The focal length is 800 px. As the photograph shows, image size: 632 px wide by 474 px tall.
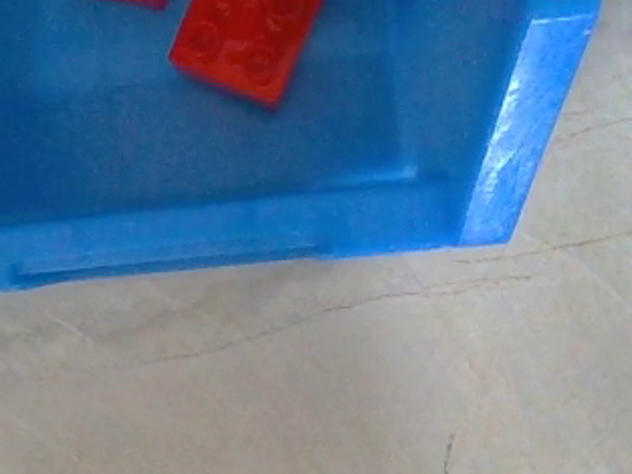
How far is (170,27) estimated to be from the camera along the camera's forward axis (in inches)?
9.08

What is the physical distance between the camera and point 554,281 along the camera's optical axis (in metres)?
0.239

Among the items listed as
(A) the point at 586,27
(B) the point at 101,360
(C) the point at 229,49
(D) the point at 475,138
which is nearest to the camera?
(A) the point at 586,27

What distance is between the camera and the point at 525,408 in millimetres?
239

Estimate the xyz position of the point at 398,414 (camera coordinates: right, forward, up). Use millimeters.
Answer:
(24, 238, -53)

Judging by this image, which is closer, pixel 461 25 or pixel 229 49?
pixel 461 25

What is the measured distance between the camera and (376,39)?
0.764 feet

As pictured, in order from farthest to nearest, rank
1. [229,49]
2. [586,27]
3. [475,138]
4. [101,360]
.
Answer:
[101,360] > [229,49] > [475,138] > [586,27]

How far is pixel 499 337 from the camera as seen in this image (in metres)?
0.239

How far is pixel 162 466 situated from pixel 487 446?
0.097 metres

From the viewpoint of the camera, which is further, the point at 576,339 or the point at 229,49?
the point at 576,339

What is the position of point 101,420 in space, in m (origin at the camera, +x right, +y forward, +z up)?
(-0.065, 0.234, -0.056)

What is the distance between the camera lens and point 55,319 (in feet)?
0.766

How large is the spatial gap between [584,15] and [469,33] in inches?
1.29

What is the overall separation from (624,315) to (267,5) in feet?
0.436

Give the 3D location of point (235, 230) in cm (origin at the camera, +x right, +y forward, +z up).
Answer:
(-1.9, 18.0, 0.1)

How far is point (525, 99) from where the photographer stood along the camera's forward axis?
0.461 feet

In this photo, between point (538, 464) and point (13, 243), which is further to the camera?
point (538, 464)

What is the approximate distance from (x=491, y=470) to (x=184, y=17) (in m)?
0.156

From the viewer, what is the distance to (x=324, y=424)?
237mm

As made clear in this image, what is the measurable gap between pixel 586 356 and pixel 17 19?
0.633ft

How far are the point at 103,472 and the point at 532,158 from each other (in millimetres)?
157

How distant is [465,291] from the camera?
23.8 centimetres
